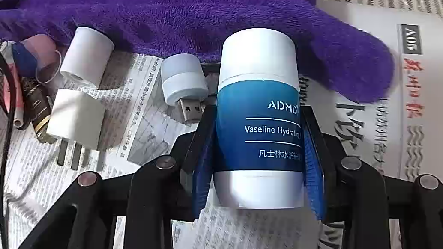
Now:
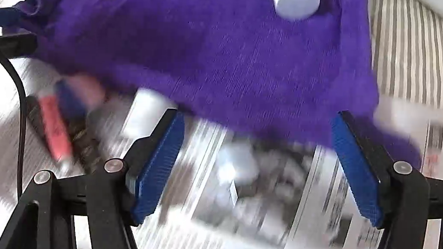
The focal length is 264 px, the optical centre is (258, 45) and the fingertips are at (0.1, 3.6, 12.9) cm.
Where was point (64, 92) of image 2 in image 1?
[20, 54]
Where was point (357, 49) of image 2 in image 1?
out of view
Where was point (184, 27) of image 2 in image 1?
out of view
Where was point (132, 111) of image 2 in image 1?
[69, 50]
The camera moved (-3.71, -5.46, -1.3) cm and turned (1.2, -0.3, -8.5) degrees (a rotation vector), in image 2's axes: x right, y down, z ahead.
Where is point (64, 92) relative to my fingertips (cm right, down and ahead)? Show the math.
Same point in image 1: (20, 54)
Lens distortion: too large to triangulate
Estimated depth ≈ 15.1 cm
Right of the camera ≈ -14.0 cm
Down from the camera ≈ 3.4 cm
From the fingertips = (right, down, depth) - fingertips = (-14.0, 3.4, 15.1) - (0.1, 3.6, 12.9) = (-14.1, -0.2, 2.2) cm
Between the fingers? no
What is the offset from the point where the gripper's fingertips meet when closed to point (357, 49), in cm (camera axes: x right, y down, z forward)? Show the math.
Same point in image 1: out of view, so can't triangulate
Estimated depth ≈ 16.8 cm
Right of the camera ≈ 6.6 cm
Down from the camera ≈ 0.3 cm
From the fingertips = (right, down, depth) - fingertips = (6.6, 0.3, 16.8) - (0.1, 3.6, 12.9) = (6.5, -3.3, 3.9) cm
Between the fingers? no
